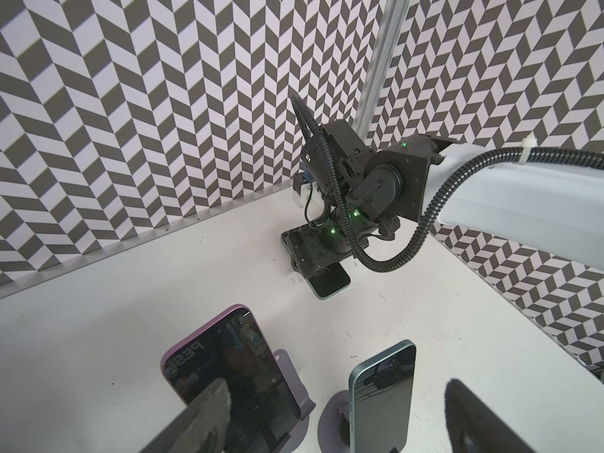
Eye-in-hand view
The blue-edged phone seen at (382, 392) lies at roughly 210 mm from the camera.
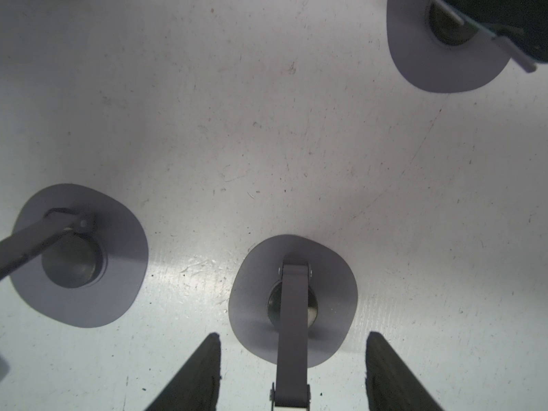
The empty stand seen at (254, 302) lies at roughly 153 mm from the camera.
